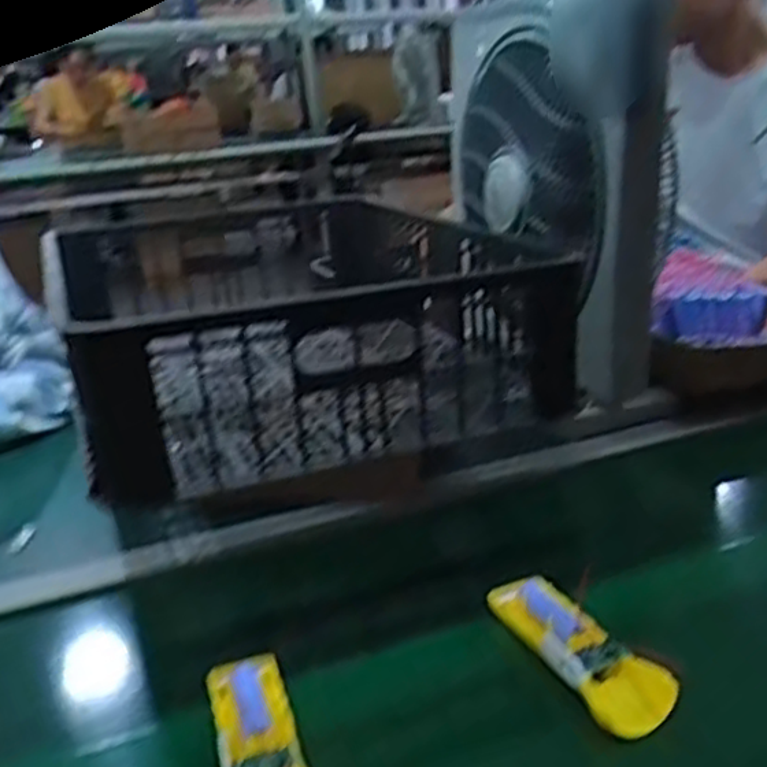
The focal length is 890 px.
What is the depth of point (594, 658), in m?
0.590
